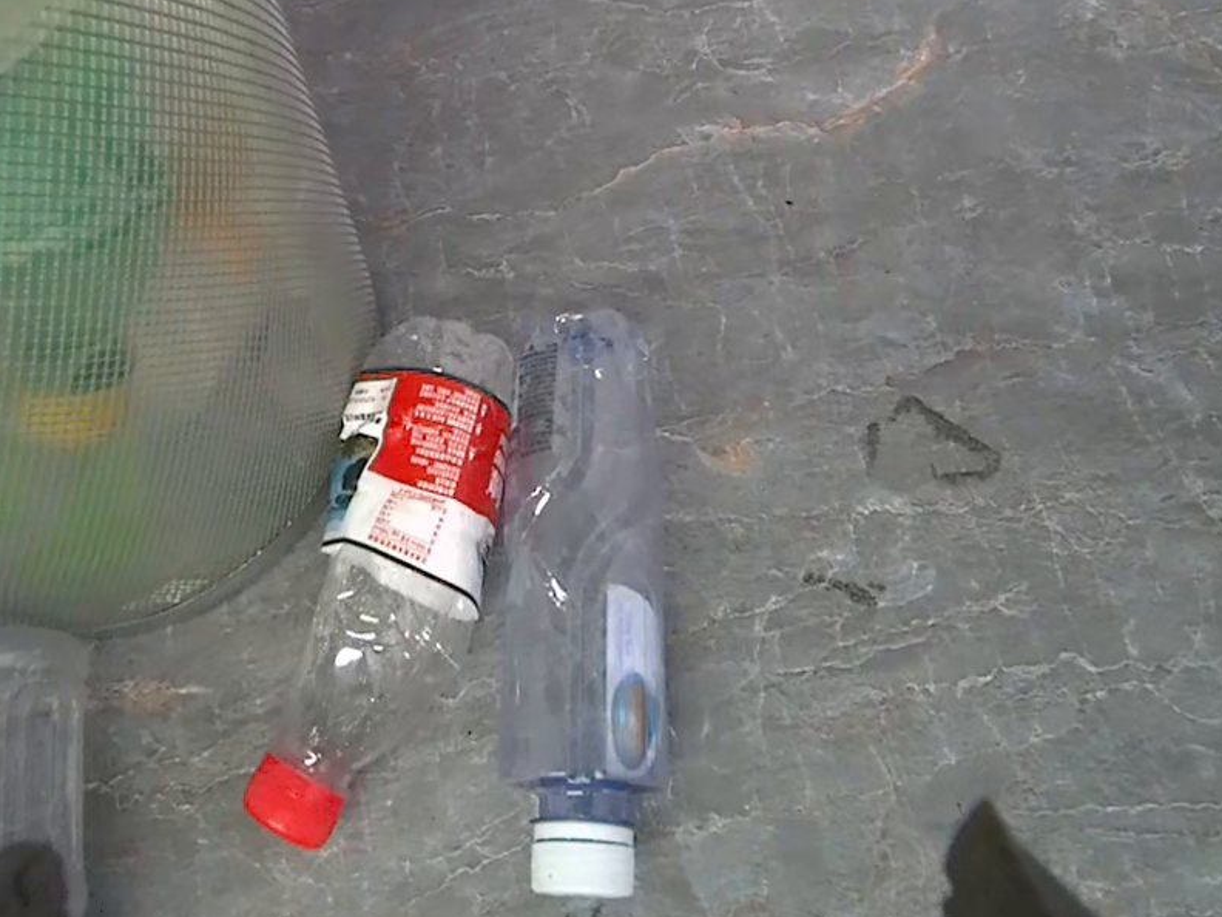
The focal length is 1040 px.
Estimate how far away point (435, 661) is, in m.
0.369
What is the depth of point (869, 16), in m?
0.499
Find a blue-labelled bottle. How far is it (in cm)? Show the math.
Location: (587, 734)
Edges: (502, 604), (661, 604)
Span in the image = 661 - 502 = 159 px
True span ≈ 5.3 cm
Distance from the camera = focal length · true span / span in the image = 1040 · 5.3 / 159 = 34.7 cm
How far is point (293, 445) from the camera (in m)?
0.380
